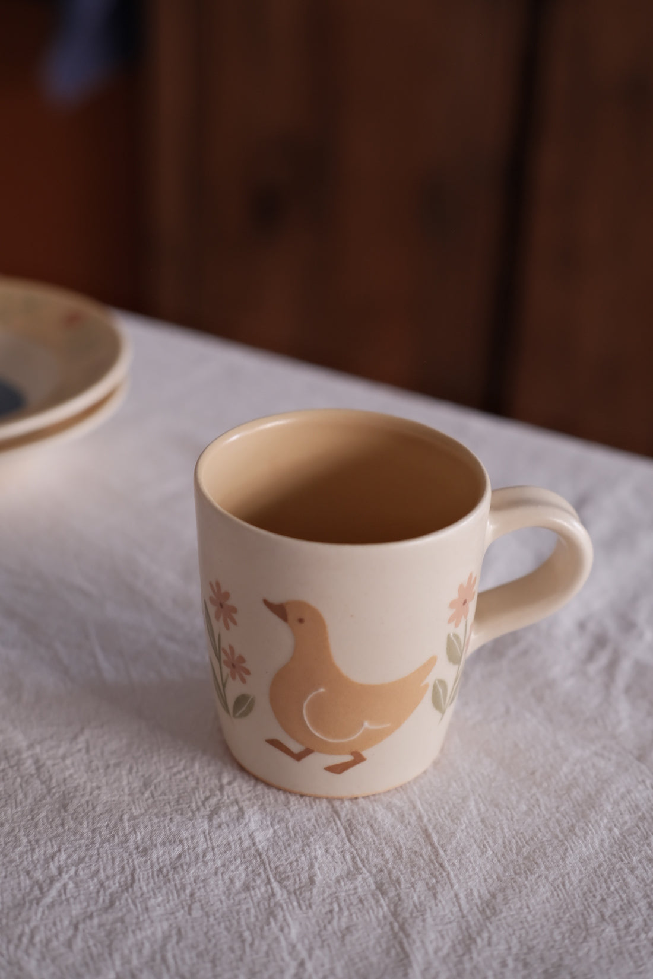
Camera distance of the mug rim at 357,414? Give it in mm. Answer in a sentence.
Judging by eye, the mug rim at 357,414 is 442 mm from the camera.
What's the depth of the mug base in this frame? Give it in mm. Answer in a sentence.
The camera is separated from the mug base by 415 mm.
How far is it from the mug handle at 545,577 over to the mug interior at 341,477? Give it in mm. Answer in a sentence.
The mug handle at 545,577 and the mug interior at 341,477 are 71 mm apart.
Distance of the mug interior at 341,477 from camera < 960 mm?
yes
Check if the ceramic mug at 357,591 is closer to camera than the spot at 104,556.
yes
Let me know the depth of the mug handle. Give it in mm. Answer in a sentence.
The mug handle sits 430 mm from the camera.
